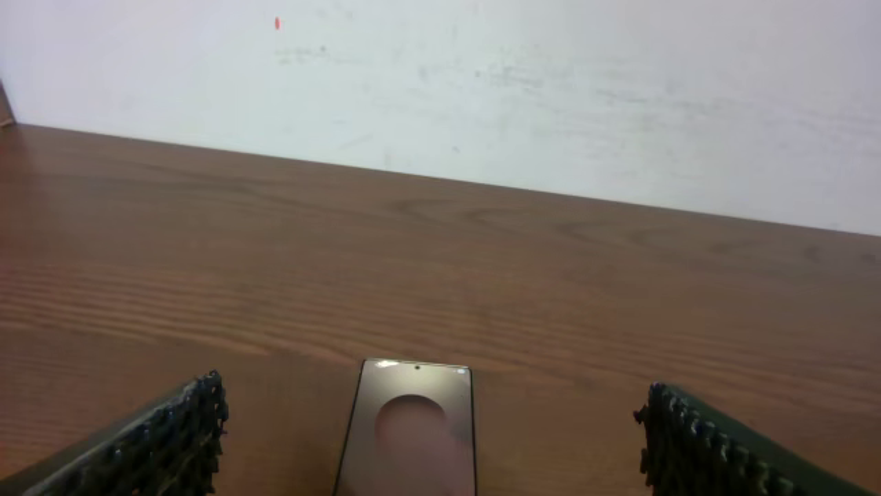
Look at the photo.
Q: Sideways distance, fingertips to the phone located at x=408, y=448?
A: 0.02 meters to the left
Q: Determine if the end effector, advanced 0.22 meters along its pointing direction, would still be short of the phone located at x=408, y=448. Answer yes or no.
A: no
Q: From the gripper's perspective, how far above or below its aim is the phone located at x=408, y=448?
A: 0.15 meters down
